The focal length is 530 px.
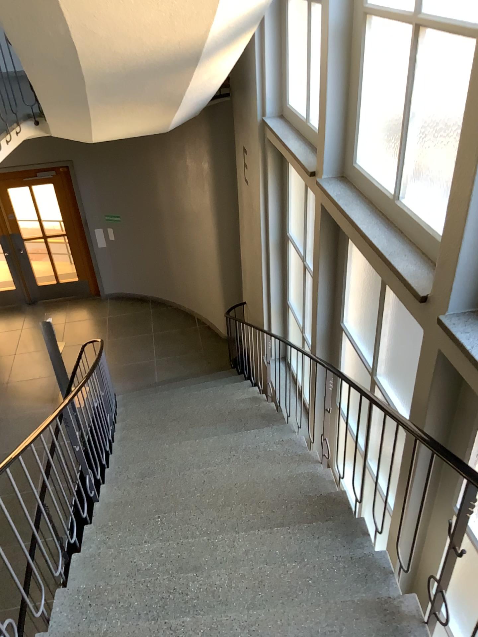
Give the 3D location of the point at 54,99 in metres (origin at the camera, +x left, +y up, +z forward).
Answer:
(1.40, 1.62, 4.06)

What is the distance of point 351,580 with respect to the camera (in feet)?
8.16

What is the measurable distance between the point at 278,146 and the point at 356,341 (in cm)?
178

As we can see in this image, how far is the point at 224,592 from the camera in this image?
247cm

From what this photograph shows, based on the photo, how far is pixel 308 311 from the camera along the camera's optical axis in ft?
14.1

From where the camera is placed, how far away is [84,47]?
299cm

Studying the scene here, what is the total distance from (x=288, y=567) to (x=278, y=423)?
7.58 feet

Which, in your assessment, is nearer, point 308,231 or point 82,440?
point 82,440

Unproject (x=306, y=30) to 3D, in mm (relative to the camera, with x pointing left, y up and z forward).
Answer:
(-555, 2291, 4316)

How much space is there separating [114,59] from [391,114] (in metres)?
1.67

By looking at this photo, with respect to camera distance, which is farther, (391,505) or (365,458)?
(365,458)

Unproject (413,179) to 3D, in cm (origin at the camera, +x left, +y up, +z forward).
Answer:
(-87, 66, 263)

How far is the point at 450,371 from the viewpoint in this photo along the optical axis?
7.79 feet

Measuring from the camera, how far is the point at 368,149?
3.35 metres

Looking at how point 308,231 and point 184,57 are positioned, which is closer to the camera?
point 184,57

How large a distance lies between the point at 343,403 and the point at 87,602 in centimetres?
177

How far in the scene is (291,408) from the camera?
15.6 ft

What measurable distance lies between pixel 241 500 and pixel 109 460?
1.40 m

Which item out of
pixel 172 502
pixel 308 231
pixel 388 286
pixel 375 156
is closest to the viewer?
pixel 388 286

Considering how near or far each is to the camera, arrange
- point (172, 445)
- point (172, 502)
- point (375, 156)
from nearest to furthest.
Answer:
point (375, 156)
point (172, 502)
point (172, 445)

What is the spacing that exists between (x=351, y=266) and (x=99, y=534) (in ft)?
8.05

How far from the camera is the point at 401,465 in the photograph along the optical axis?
227 centimetres

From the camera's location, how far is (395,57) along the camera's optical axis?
9.90ft
